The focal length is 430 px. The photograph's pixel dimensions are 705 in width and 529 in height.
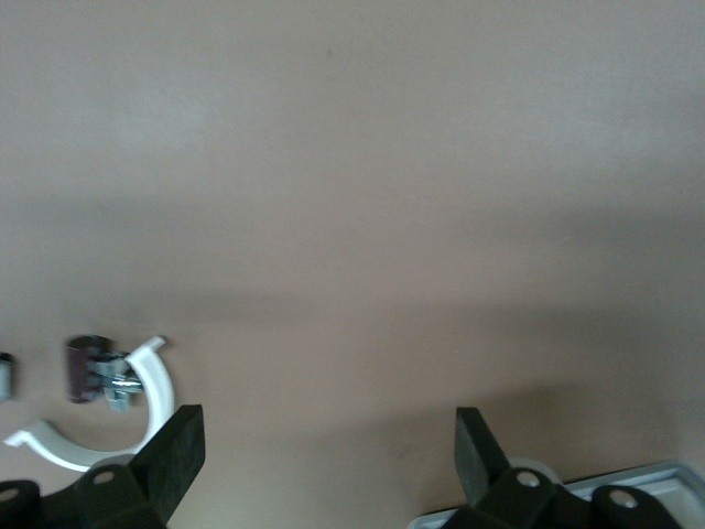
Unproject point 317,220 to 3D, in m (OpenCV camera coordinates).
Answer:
(-0.034, -0.043, 0.382)

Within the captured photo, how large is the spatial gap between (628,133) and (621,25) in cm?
8.3

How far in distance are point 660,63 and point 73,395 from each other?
594mm

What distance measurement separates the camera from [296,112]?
36.0cm

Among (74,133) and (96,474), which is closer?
(96,474)

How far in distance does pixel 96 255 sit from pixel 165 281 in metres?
0.07

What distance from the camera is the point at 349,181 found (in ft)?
1.22

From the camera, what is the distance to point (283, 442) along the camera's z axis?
0.44 meters

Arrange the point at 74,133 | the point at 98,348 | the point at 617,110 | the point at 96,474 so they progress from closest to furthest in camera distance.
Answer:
1. the point at 96,474
2. the point at 617,110
3. the point at 74,133
4. the point at 98,348

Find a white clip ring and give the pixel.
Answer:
(111, 410)

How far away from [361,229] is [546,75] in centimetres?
19.7

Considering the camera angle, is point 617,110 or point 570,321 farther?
point 570,321

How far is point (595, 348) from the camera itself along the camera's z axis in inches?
15.72

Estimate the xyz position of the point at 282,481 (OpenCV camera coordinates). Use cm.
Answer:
(-7.8, 22.6, 45.2)

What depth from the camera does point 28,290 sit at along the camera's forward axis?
0.41 m

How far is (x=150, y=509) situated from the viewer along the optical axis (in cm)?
8.7

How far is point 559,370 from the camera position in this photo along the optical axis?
40.6 cm

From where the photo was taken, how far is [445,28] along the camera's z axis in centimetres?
33.8
